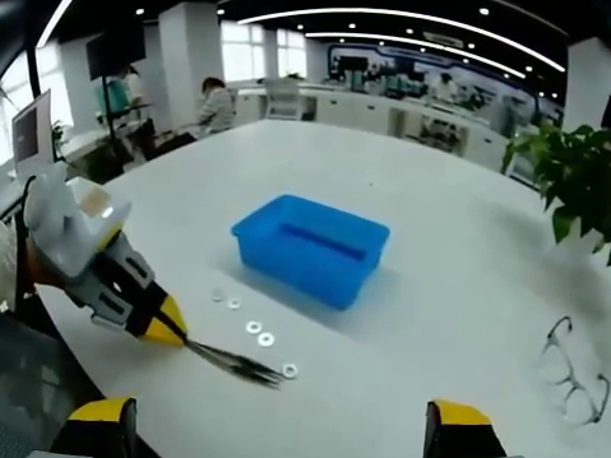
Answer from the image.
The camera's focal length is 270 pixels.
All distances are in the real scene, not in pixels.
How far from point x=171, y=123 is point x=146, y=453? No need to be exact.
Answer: 489 centimeters.
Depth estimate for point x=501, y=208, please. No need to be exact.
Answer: 56 centimeters.
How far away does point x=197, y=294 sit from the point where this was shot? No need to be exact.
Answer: 30 centimeters.
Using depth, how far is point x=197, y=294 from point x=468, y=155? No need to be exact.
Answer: 265 centimeters.
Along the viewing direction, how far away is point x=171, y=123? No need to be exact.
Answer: 402 centimeters.
